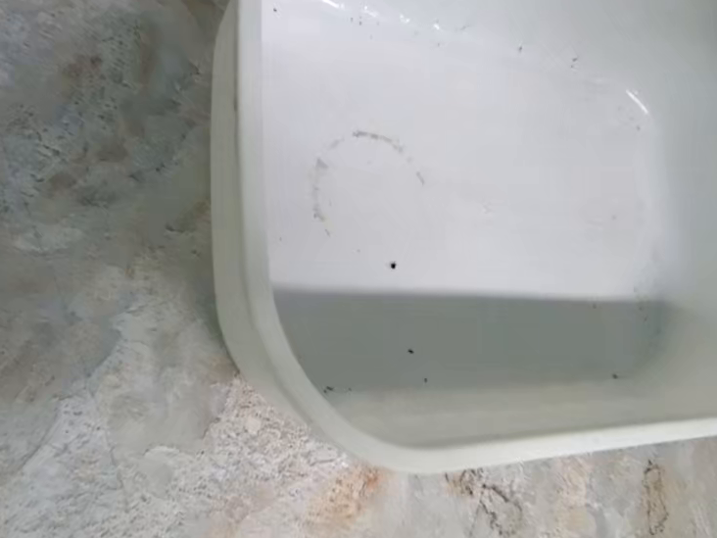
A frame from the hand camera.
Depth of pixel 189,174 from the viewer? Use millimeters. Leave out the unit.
206

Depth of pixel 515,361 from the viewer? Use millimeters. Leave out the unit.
259

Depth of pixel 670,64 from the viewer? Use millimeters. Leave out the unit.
299

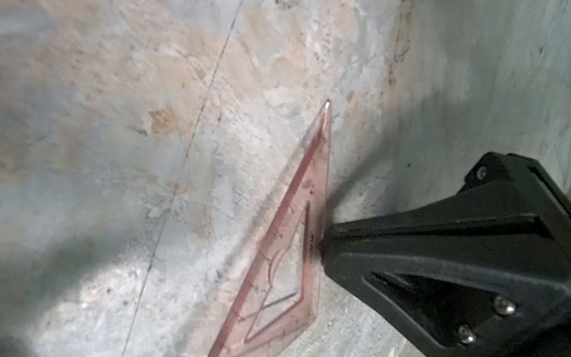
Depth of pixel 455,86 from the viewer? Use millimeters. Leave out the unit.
264

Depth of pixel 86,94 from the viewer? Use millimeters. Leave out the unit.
91

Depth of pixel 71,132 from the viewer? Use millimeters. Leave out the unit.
90

